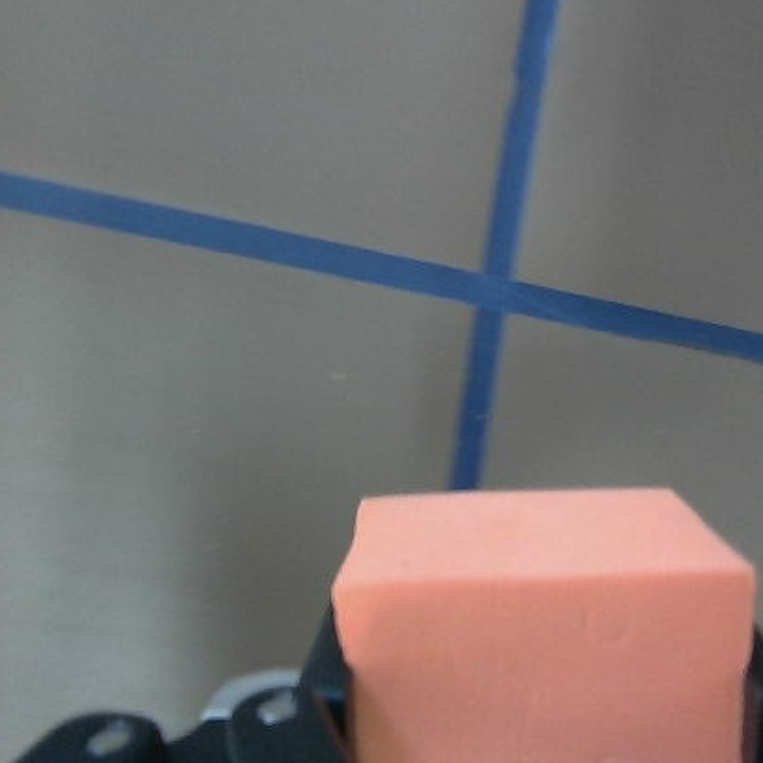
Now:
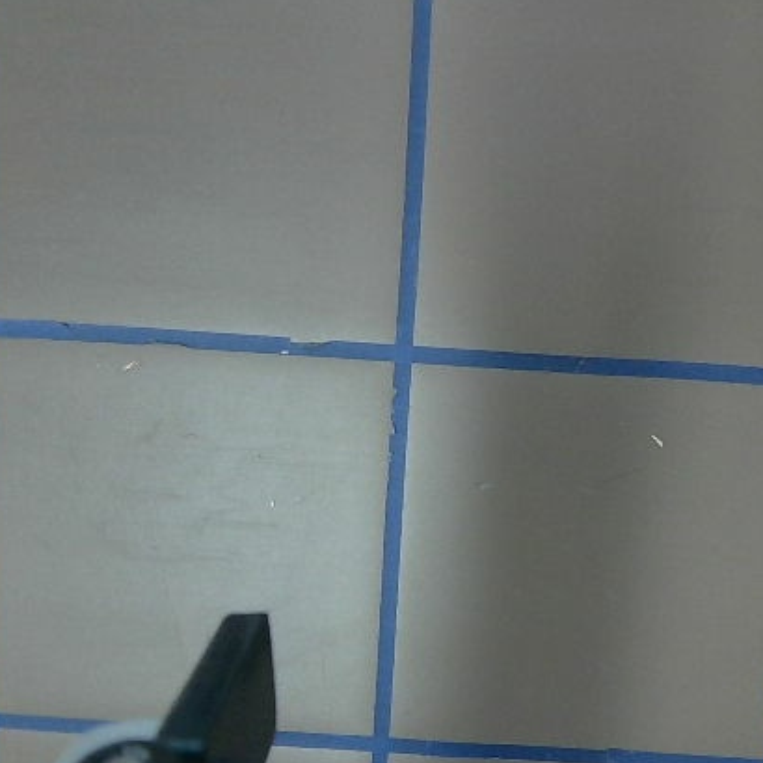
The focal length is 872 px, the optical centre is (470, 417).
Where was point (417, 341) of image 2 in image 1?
out of view
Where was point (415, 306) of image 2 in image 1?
out of view
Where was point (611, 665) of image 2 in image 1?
out of view
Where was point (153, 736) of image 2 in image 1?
on the gripper
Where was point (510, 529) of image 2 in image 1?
out of view
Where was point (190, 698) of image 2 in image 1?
on the gripper
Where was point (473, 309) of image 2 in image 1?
out of view
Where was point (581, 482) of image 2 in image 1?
out of view
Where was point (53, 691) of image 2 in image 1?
out of view
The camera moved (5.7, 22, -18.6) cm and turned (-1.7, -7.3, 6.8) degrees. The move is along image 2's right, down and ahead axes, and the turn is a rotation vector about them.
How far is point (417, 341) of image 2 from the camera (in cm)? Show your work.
In image 1: out of view, so can't triangulate
Depth ≈ 48.8 cm
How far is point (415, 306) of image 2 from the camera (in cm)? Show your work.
In image 1: out of view, so can't triangulate
Depth ≈ 48.5 cm
